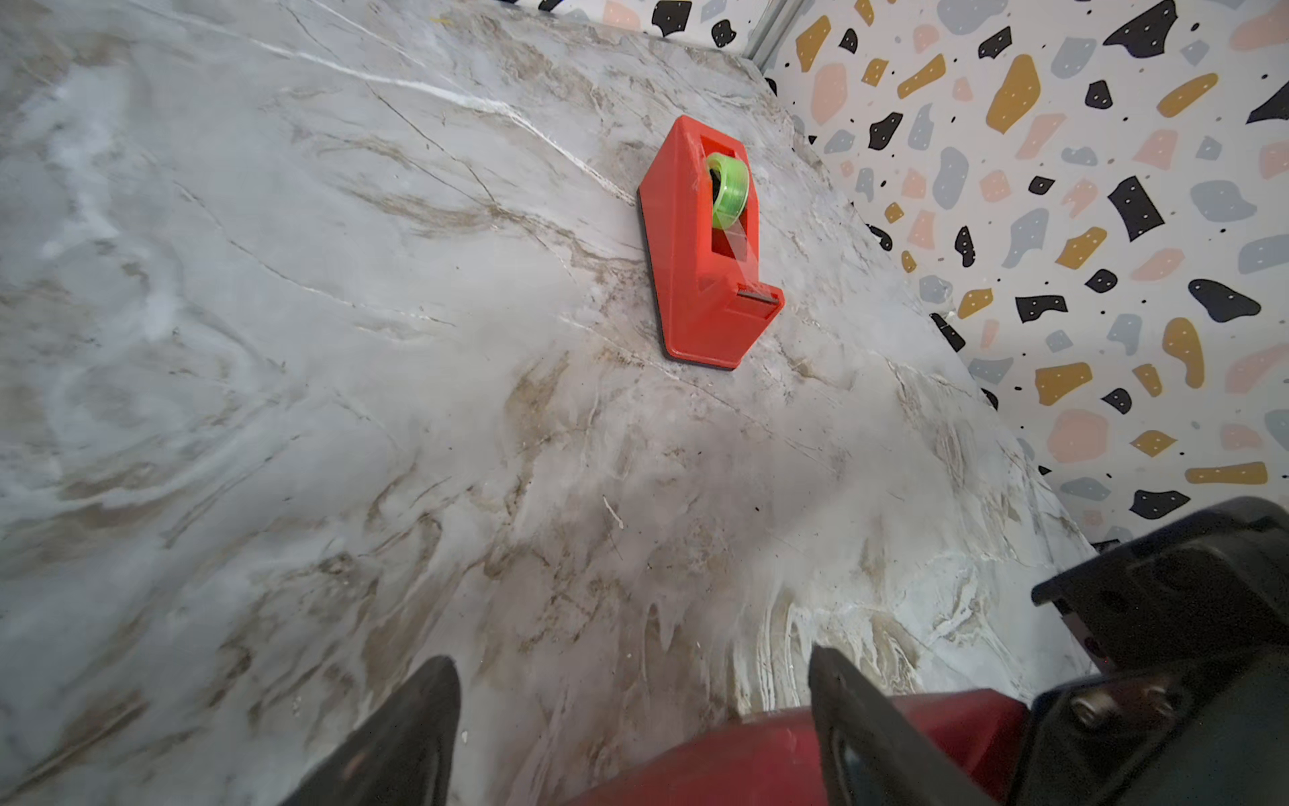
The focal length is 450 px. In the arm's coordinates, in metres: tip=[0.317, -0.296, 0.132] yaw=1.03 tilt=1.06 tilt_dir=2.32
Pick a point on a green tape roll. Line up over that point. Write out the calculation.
Green tape roll: pixel (732, 180)
Spot straight below the gripper: (503, 699)
Gap right in the image ~ 0.089 m
Gap up in the image ~ 0.270 m
Image right, in the arm's axes = (cos(yaw), sin(yaw)) = (cos(1.03), sin(1.03)) = (0.515, 0.857)
Image up, in the arm's axes = (-sin(yaw), cos(yaw)) = (-0.857, 0.515)
Move = gap right * image right + gap up * image up = 0.089 * (0.515, 0.857) + 0.270 * (-0.857, 0.515) = (-0.186, 0.215) m
Target = tip + move = (0.317, -0.296) + (-0.186, 0.215) = (0.131, -0.081) m
Distance to move = sqrt((-0.186)**2 + 0.215**2) = 0.284 m
Lined up before the move (within 0.02 m)? 0.284 >= 0.02, so no
